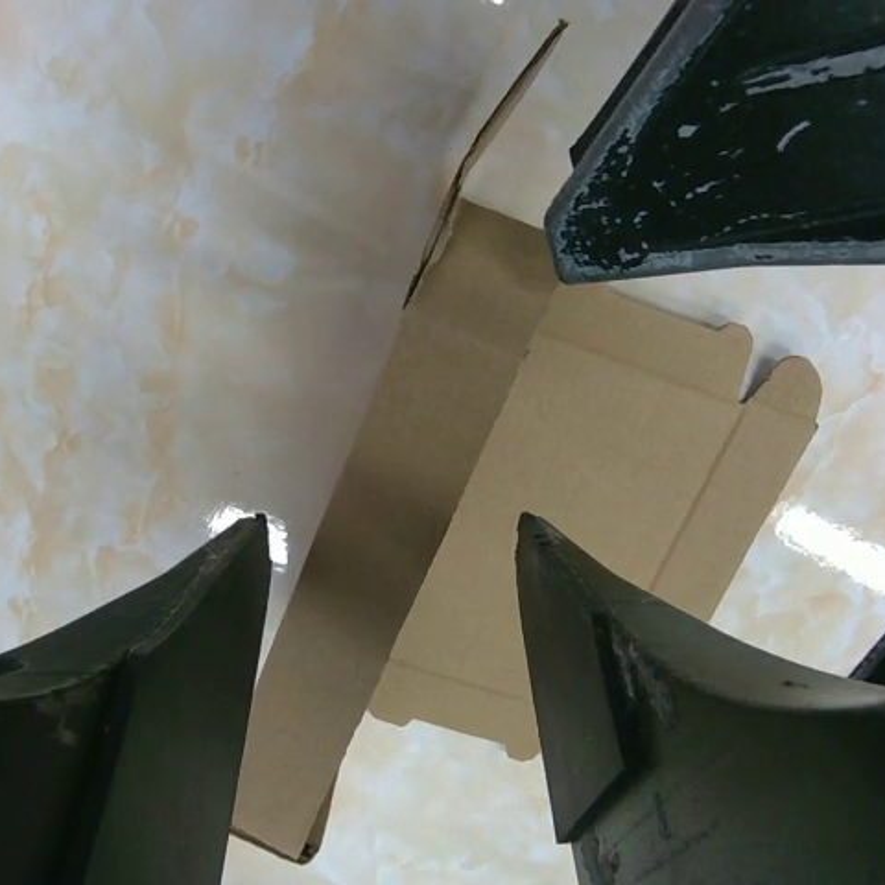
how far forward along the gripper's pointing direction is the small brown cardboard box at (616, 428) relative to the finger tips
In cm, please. Still 6.9 cm.
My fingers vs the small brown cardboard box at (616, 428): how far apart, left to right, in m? 0.071 m right to line up with the small brown cardboard box at (616, 428).
